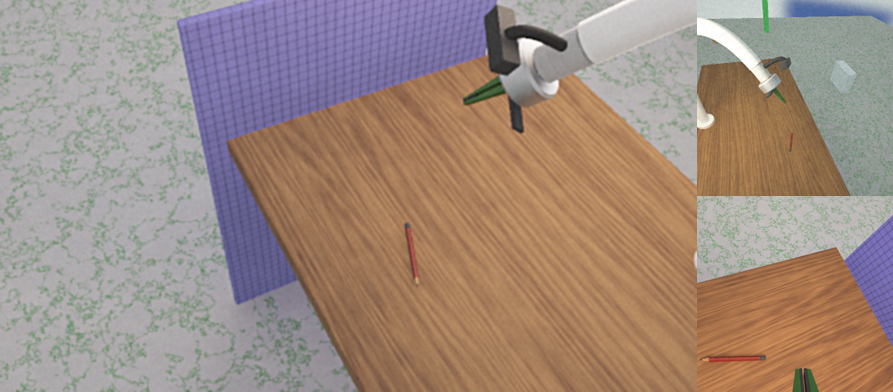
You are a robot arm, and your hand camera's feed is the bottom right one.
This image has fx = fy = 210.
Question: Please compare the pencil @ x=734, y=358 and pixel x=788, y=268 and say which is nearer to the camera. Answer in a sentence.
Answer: Of the pencil @ x=734, y=358 and pixel x=788, y=268, the lower depth value goes to the pencil @ x=734, y=358.

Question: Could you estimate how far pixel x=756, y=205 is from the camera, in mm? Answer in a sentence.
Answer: Relative to the camera, pixel x=756, y=205 sits at a depth of 1559 millimeters.

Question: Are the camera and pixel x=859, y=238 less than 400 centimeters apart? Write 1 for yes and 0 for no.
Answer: 1

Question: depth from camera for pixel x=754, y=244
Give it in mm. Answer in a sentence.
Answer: Pixel x=754, y=244 lies at roughly 1427 millimeters from the camera.

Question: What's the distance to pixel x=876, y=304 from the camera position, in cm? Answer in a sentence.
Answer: Pixel x=876, y=304 sits 73.1 centimeters from the camera.

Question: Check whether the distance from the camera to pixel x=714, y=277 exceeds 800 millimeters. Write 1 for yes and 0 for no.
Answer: 1

